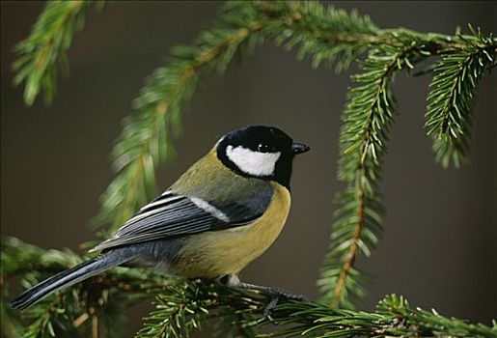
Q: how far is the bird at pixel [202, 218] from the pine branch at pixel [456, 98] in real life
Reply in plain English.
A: I get 0.13 m.
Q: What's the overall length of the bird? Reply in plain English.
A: It's 0.14 m long.
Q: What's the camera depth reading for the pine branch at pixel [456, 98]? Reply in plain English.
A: Depth: 0.38 m.
